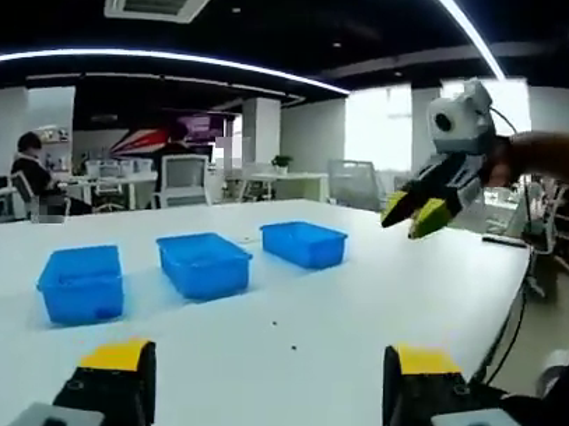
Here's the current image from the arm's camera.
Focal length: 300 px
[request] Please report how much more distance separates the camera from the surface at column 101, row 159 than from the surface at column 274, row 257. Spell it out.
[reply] Three hundred eighty-five centimetres
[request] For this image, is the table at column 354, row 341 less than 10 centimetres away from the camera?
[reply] Nope
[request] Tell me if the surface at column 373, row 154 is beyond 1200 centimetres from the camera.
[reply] Nope
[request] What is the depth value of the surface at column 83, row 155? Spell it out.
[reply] Four hundred twenty-nine centimetres
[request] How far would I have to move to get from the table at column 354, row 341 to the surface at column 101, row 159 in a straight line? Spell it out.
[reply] Five hundred forty-two centimetres
